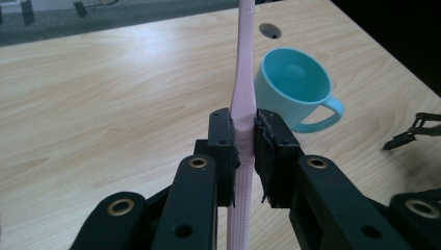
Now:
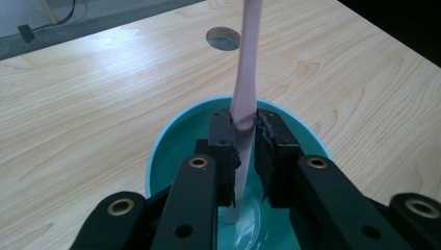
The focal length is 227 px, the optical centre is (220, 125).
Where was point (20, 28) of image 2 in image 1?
[75, 4]
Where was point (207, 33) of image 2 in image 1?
[259, 26]
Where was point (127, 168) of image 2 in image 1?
[218, 89]
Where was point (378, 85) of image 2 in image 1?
[365, 74]
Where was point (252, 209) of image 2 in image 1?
hidden
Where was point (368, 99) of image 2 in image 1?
[357, 80]
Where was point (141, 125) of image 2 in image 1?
[224, 70]
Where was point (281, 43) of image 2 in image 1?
[306, 39]
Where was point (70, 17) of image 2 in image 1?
[117, 1]
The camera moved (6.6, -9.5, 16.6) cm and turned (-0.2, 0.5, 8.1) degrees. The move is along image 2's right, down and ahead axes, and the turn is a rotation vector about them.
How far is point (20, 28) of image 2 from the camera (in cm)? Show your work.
Match in image 1: (75, 4)
Lens distortion: small
Without the rotation = (75, 4) rotated by (0.2, -0.5, -8.1) degrees = (56, 24)
Shift in x = 56 - 20 = 36 px
Pixels from centre = 56 - 220 = -164 px
Depth = (focal length * move right - pixels from centre * move ahead) / shift = (227 * 6.6 - (-164) * 16.6) / 36 = (1498.2 - (-2722.4)) / 36 = 4220.6 / 36 = 117.2 cm
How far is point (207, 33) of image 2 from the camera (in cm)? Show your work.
Match in image 1: (259, 26)
Lens distortion: small
Without the rotation = (259, 26) rotated by (0.2, -0.5, -8.1) degrees = (243, 21)
Shift in x = 243 - 207 = 36 px
Pixels from centre = 243 - 220 = 23 px
Depth = (focal length * move right - pixels from centre * move ahead) / shift = (227 * 6.6 - 23 * 16.6) / 36 = (1498.2 - 381.8) / 36 = 1116.4 / 36 = 31.0 cm
